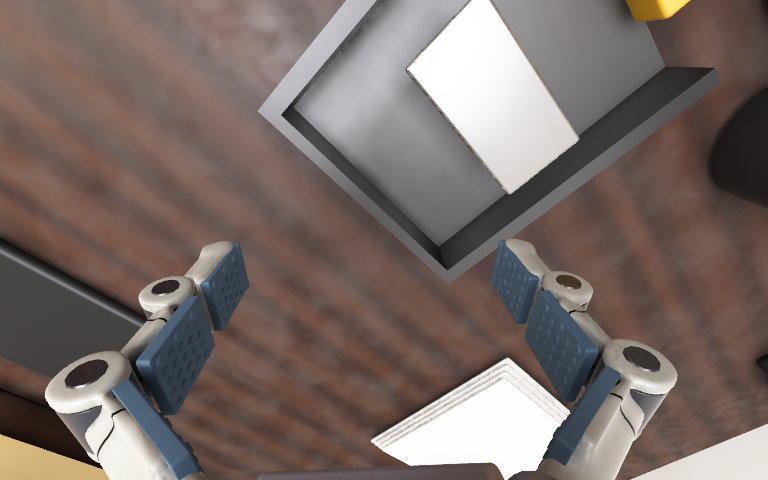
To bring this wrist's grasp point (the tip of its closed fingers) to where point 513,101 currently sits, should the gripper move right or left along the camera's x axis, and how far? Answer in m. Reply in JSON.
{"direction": "right", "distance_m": 0.075}

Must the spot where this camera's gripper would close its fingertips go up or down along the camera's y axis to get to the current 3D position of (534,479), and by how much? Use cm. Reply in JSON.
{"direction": "down", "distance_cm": 3.3}

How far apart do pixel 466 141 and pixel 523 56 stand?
0.05 metres

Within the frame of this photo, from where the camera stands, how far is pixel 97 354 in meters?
0.08

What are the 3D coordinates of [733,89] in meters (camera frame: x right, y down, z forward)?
(0.261, -0.112, 0.241)

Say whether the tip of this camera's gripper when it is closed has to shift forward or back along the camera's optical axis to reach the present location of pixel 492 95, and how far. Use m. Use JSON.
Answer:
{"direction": "forward", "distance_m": 0.034}

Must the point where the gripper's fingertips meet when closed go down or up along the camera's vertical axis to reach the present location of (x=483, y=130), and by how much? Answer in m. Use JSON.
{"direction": "up", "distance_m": 0.071}

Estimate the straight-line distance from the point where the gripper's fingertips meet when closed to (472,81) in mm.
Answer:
110

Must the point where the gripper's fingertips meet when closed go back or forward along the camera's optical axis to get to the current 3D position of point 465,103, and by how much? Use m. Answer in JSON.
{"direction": "forward", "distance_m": 0.035}

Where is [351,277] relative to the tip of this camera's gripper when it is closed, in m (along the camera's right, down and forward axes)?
(-0.026, 0.027, 0.171)

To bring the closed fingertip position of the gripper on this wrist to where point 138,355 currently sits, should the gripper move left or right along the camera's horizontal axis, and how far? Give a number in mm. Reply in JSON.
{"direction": "left", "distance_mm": 60}

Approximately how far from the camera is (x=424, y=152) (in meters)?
0.25

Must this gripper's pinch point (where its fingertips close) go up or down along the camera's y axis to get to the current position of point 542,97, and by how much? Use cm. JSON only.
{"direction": "up", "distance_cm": 8.6}

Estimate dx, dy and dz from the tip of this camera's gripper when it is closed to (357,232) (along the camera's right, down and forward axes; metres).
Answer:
(-0.018, -0.016, 0.147)

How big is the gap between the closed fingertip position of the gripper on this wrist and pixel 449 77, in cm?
10.6

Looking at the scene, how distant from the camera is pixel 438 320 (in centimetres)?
34.2

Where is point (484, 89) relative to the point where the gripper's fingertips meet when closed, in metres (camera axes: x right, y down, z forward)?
(0.058, -0.089, 0.032)

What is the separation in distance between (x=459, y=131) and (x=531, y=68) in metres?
0.05

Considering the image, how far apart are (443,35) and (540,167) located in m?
0.09

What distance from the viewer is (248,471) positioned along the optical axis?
1.542 feet
